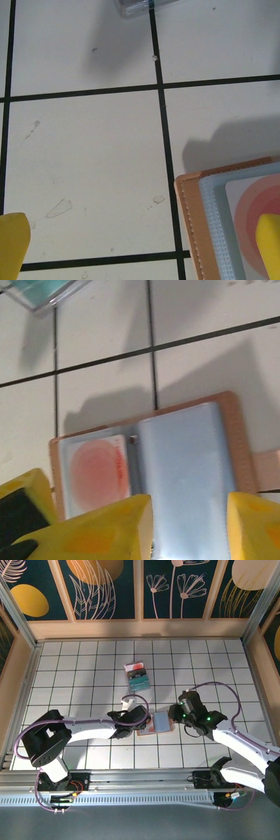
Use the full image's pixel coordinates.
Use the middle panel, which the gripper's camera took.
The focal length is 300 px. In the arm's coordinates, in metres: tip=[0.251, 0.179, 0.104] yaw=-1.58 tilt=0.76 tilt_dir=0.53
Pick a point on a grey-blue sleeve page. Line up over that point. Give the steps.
Grey-blue sleeve page: at (186, 479)
Going straight down, the gripper lands at: (257, 480)
Gap right in the picture ≈ -0.045 m
Gap up in the picture ≈ 0.000 m
Picture right, in the arm's axes = (cos(yaw), sin(yaw)) = (cos(-1.58), sin(-1.58)) = (-0.009, -1.000)
Picture up, in the arm's axes = (-sin(yaw), cos(yaw)) = (1.000, -0.009)
Move = gap right × picture right + gap up × picture up = -0.045 × (-0.009, -1.000) + 0.000 × (1.000, -0.009) = (0.000, 0.045) m
Target = tip + move = (0.251, 0.179) + (0.000, 0.045) = (0.251, 0.224) m
Length of the move = √(0.000² + 0.045²) = 0.045 m
Lined up before moving (within 0.02 m)? 0.045 ≥ 0.02, so no
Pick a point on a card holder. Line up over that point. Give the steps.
Card holder: at (239, 441)
Going straight down, the gripper lands at: (257, 480)
Gap right in the picture ≈ -0.010 m
Gap up in the picture ≈ 0.023 m
Picture right, in the arm's axes = (cos(yaw), sin(yaw)) = (cos(-1.58), sin(-1.58)) = (-0.009, -1.000)
Picture up, in the arm's axes = (-sin(yaw), cos(yaw)) = (1.000, -0.009)
Move = gap right × picture right + gap up × picture up = -0.010 × (-0.009, -1.000) + 0.023 × (1.000, -0.009) = (0.023, 0.010) m
Target = tip + move = (0.251, 0.179) + (0.023, 0.010) = (0.274, 0.189) m
Length of the move = √(0.023² + 0.010²) = 0.025 m
Lined up before moving (within 0.02 m)? 0.025 ≥ 0.02, so no
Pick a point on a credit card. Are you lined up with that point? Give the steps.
Credit card: at (92, 471)
Going straight down, the gripper lands at: (257, 480)
Gap right in the picture ≈ -0.117 m
Gap up in the picture ≈ 0.004 m
Picture right, in the arm's axes = (cos(yaw), sin(yaw)) = (cos(-1.58), sin(-1.58)) = (-0.009, -1.000)
Picture up, in the arm's axes = (-sin(yaw), cos(yaw)) = (1.000, -0.009)
Move = gap right × picture right + gap up × picture up = -0.117 × (-0.009, -1.000) + 0.004 × (1.000, -0.009) = (0.005, 0.117) m
Target = tip + move = (0.251, 0.179) + (0.005, 0.117) = (0.256, 0.296) m
Length of the move = √(0.005² + 0.117²) = 0.117 m
Lined up (within 0.02 m)? 0.117 ≥ 0.02, so no
